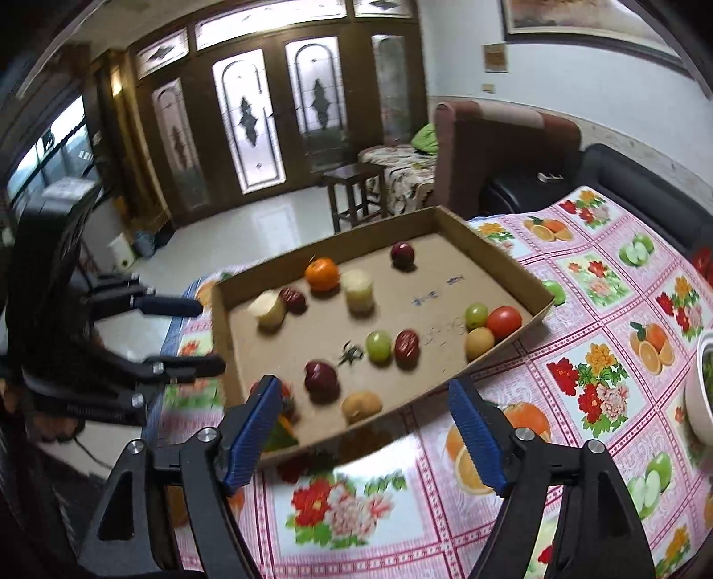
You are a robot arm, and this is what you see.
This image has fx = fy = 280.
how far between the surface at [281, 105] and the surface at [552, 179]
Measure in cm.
Around 256.3 cm.
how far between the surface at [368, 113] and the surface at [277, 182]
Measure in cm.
Around 129.9 cm.
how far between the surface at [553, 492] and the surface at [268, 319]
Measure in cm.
Around 28.9 cm.
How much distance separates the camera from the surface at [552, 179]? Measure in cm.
Around 110.8 cm.
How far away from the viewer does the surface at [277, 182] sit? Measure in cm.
Around 279.0 cm.
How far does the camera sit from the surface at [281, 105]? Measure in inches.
Around 85.8 in.
